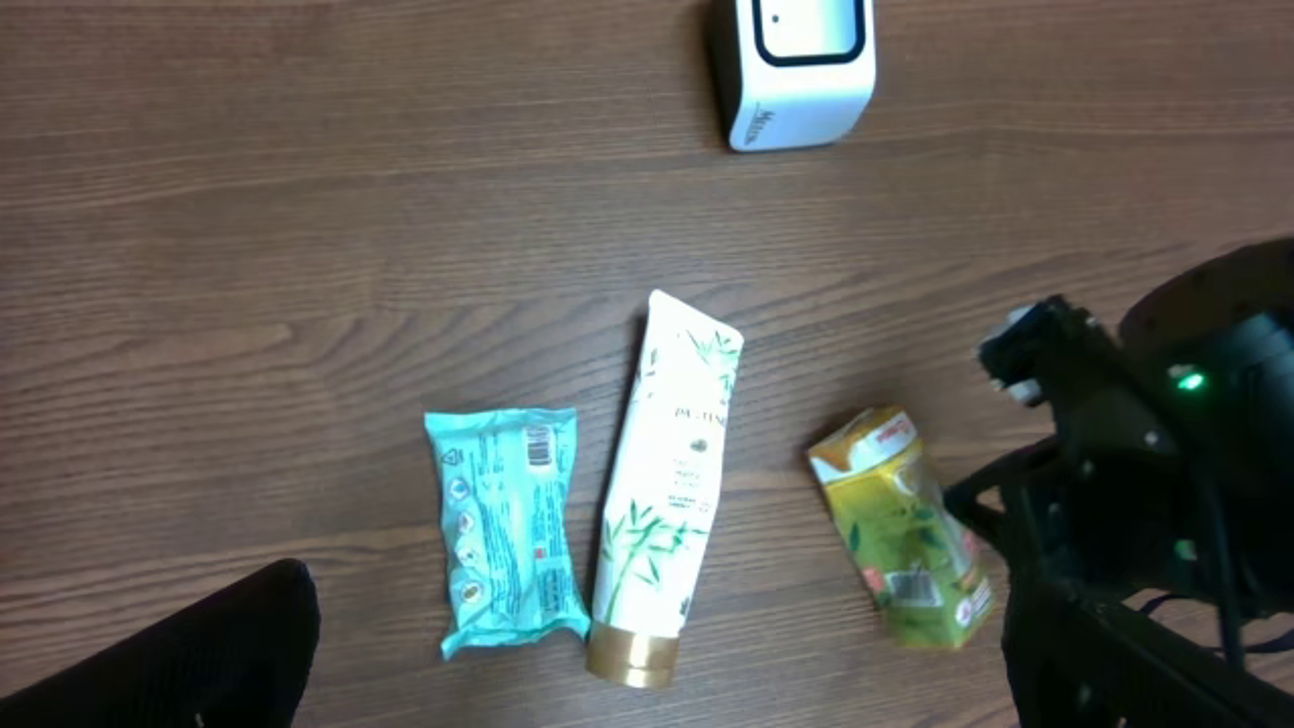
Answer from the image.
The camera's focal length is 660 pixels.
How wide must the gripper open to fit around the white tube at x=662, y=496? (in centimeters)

Close to 6.0 cm.

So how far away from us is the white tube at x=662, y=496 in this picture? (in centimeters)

That's 36.4 cm.

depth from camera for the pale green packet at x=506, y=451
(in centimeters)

Maybe 36.5 cm.

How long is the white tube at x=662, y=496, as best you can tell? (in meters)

My estimate is 0.208 m.

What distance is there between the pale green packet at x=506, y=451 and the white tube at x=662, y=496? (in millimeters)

90 mm

